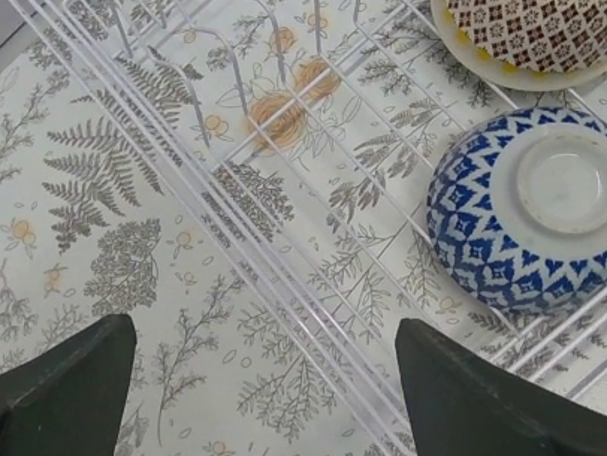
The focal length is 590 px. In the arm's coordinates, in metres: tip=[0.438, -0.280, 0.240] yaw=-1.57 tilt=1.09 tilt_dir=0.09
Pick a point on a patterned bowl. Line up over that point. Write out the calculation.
Patterned bowl: pixel (541, 198)
Where the gripper would land: (329, 358)
Error right in the image ≈ 0.107 m
Error up in the image ≈ 0.072 m
Image right, in the arm's axes = (cos(yaw), sin(yaw)) = (cos(-1.57), sin(-1.57)) = (0.001, -1.000)
Image up, in the arm's axes = (-sin(yaw), cos(yaw)) = (1.000, 0.001)
Move = error right × image right + error up × image up = 0.107 × (0.001, -1.000) + 0.072 × (1.000, 0.001) = (0.072, -0.107) m
Target = tip + move = (0.438, -0.280) + (0.072, -0.107) = (0.510, -0.387) m
Distance to move = √(0.072² + (-0.107)²) = 0.129 m
Lined up before the move (within 0.02 m)? 0.129 ≥ 0.02, so no
